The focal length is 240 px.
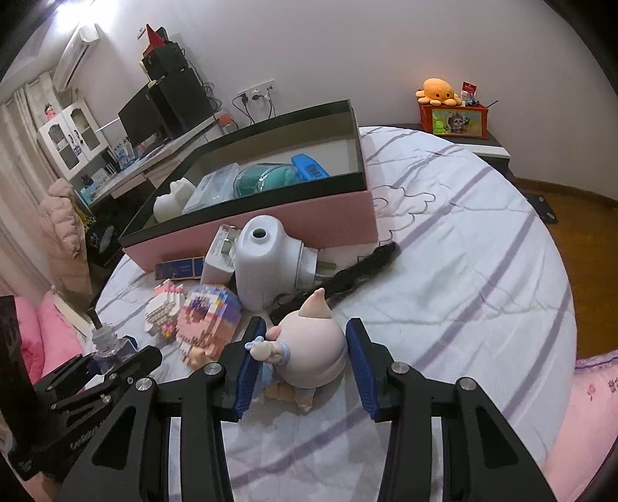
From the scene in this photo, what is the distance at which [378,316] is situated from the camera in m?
0.134

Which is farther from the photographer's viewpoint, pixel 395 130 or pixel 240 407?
pixel 395 130

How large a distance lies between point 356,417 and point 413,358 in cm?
4.3

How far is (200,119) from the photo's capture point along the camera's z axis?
42.20 inches

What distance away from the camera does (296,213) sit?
0.162 meters

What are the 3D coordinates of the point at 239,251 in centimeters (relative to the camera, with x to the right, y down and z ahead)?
(-3.9, -0.8, 14.1)

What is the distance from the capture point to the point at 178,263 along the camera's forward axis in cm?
21.2

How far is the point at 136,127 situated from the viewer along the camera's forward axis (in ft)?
3.871

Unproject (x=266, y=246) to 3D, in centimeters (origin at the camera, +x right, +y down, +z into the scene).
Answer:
(-2.2, -1.1, 14.2)

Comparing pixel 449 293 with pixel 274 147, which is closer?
pixel 449 293

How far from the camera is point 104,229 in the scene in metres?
1.413

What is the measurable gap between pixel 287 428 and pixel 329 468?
0.033 metres

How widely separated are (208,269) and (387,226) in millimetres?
139

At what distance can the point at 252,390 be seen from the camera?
80 mm

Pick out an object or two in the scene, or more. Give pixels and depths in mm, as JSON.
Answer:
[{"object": "pig doll", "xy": [312, 347], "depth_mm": 94}]

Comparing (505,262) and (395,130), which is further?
(395,130)

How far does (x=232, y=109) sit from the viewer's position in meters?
1.183

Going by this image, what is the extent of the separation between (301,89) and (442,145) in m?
1.137
